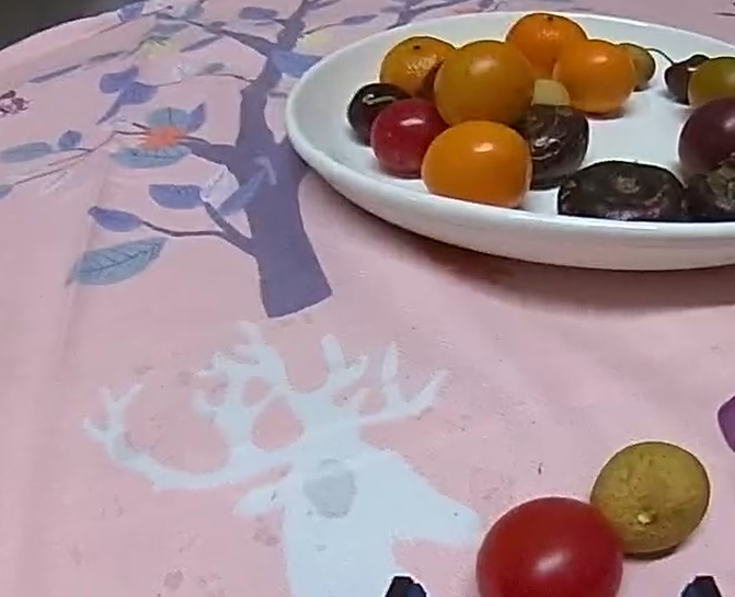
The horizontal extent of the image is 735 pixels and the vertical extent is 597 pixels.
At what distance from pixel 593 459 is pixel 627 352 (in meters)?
0.042

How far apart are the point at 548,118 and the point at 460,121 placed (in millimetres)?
37

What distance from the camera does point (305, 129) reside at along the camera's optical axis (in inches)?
10.38

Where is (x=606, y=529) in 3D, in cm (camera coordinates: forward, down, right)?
(12.3, 4.6, 4.7)

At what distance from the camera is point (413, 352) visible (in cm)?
19.7

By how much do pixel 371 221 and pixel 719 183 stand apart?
0.399 feet

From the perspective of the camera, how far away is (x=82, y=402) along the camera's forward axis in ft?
0.657

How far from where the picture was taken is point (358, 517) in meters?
0.157

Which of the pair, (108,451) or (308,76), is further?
(308,76)

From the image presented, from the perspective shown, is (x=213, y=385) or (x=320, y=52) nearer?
(x=213, y=385)

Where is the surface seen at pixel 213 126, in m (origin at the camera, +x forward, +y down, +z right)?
(0.349, -0.093, -0.085)

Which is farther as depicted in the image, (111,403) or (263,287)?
(263,287)

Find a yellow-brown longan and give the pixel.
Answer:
[651, 498]

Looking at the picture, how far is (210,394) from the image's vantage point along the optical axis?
0.197 metres

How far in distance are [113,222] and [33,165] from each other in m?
0.109

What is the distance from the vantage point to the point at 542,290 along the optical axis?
0.686 ft

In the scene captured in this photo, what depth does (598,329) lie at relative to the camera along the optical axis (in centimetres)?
19.4

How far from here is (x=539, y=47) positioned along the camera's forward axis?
326mm

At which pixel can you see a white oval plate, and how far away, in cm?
[385,191], 20.8 cm

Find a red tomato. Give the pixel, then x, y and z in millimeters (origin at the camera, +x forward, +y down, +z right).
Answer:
(548, 570), at (117, 51, 33)
